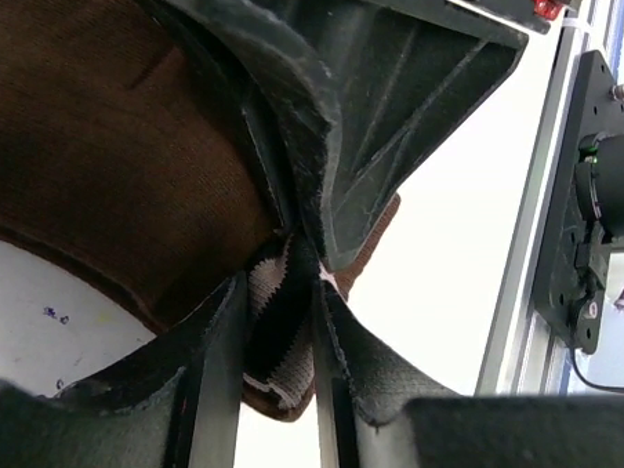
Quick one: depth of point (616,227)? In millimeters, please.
320 millimeters.

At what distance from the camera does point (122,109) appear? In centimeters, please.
It's about 13.2 centimeters away.

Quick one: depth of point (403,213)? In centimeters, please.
It's about 22.4 centimeters away.

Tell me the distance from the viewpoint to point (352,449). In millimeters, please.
About 48 millimeters from the camera.

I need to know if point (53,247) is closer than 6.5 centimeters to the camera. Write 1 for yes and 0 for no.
0

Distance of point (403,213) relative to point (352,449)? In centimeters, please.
Best guess: 18.1 centimeters.

